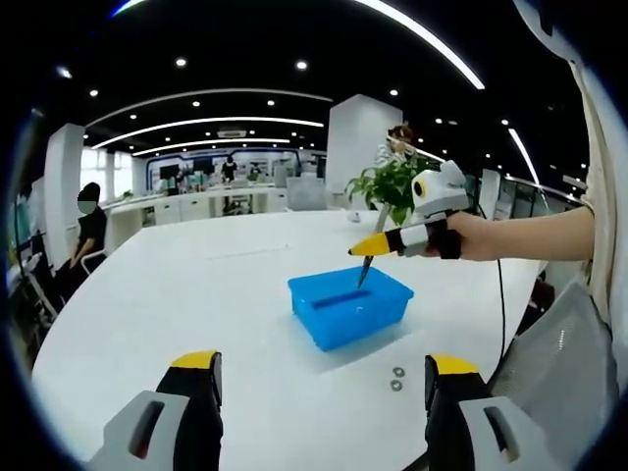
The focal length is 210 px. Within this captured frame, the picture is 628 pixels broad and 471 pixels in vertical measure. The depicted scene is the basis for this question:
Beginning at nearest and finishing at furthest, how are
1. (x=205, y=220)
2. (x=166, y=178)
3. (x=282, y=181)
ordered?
(x=205, y=220) → (x=282, y=181) → (x=166, y=178)

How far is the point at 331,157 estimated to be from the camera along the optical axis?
11.338 feet

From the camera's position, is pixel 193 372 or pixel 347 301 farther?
pixel 347 301

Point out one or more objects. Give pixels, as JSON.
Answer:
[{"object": "container", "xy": [348, 307]}]

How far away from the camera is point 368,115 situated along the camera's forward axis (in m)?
2.690

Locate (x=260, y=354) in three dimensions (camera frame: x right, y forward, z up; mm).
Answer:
(-84, 234, -128)

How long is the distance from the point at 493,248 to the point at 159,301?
0.559 meters

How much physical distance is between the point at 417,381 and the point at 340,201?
2.918m

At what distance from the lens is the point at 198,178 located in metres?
4.297

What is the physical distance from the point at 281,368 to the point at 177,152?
6185 mm

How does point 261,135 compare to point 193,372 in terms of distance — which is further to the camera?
point 261,135

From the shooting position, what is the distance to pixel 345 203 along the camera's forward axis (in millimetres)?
2865

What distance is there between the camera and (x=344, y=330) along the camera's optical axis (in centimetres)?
24.9

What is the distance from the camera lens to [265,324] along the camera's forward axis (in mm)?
291

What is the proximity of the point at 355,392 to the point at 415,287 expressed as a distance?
0.297m

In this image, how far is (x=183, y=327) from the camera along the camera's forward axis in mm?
251

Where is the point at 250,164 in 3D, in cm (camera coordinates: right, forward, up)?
(-189.3, 460.1, 228.2)

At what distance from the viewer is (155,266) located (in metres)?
0.421
